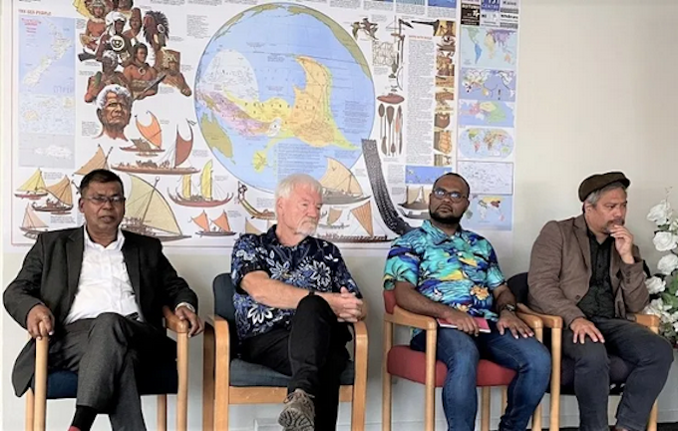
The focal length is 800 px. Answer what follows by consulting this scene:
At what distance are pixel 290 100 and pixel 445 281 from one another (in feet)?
3.69

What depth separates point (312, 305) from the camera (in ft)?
9.99

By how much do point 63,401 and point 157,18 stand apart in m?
1.76

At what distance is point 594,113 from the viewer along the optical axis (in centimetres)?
425

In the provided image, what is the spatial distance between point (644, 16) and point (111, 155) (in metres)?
2.87

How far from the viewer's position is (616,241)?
3607 millimetres

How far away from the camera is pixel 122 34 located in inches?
142

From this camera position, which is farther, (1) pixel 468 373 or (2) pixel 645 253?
(2) pixel 645 253

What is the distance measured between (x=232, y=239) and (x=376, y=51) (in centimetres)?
115

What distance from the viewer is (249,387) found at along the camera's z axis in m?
3.05

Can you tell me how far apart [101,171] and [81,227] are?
9.7 inches

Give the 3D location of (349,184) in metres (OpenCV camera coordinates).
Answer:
(0.05, -0.15, 3.91)

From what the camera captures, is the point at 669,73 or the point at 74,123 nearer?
the point at 74,123

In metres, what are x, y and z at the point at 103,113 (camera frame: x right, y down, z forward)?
(-1.05, -0.46, 3.59)

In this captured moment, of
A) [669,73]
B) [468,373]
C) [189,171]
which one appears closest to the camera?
[468,373]

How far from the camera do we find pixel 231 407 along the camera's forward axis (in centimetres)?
373

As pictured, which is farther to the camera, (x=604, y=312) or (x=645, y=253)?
(x=645, y=253)

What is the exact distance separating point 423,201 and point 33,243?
1.84 metres

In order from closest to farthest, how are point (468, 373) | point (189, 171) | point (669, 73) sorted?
point (468, 373)
point (189, 171)
point (669, 73)

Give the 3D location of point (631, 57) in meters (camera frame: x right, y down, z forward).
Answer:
(1.56, -0.84, 4.30)

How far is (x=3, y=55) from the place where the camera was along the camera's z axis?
11.4ft

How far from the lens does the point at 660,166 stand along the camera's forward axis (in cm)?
436

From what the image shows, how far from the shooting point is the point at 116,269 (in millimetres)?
3242
